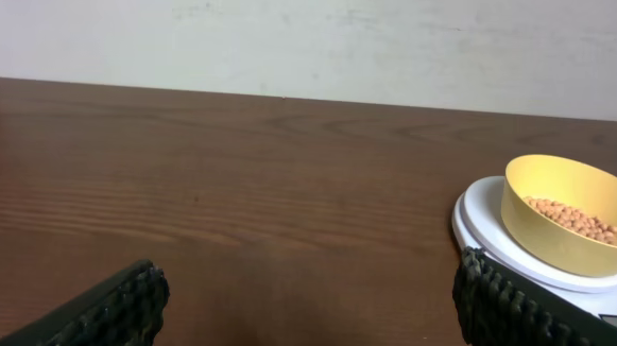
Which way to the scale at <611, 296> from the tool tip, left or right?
right
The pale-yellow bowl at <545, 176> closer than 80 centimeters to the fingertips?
yes
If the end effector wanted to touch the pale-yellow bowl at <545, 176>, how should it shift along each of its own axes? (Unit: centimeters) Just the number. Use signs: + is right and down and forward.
(22.7, 9.2, 21.9)
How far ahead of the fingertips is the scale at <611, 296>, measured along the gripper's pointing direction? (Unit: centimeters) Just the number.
12.2
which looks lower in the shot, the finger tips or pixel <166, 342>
pixel <166, 342>
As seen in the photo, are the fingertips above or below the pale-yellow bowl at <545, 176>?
below
